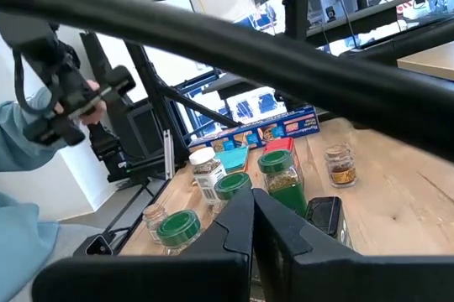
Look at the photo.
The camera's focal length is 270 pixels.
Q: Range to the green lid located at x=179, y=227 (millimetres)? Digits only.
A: 276
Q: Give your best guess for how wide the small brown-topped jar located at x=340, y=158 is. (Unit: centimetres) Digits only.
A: 3.9
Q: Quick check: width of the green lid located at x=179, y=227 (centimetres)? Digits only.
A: 4.2
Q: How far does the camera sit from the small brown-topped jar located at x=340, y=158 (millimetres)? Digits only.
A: 415
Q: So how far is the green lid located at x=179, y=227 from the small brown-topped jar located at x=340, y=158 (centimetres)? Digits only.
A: 26.8
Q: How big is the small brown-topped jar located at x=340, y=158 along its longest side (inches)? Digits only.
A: 2.6
